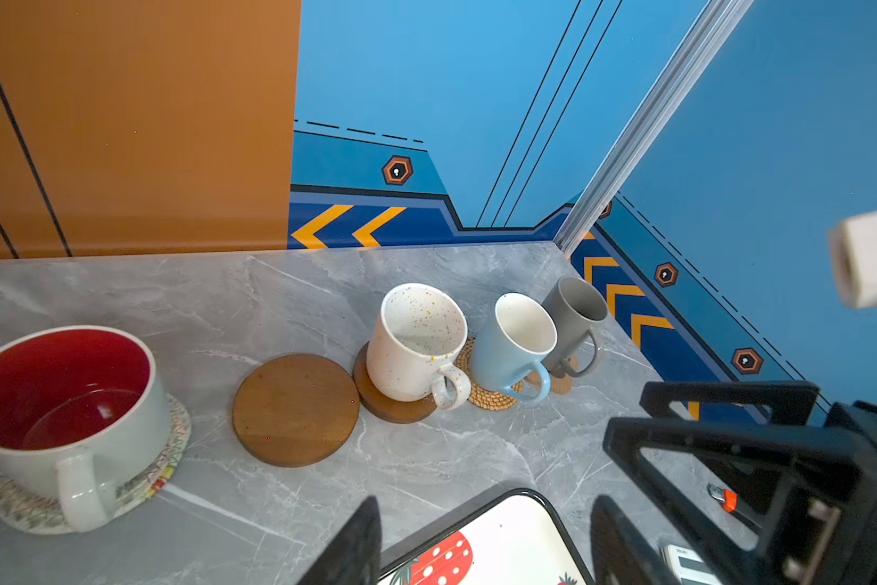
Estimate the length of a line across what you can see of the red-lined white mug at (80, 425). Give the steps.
Physical size ≈ 12.4 cm
Edges: (80, 326), (80, 531)
Size in the image = 531 - 326 = 205 px
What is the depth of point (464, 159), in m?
0.552
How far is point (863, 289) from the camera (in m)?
0.127
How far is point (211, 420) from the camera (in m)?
0.320
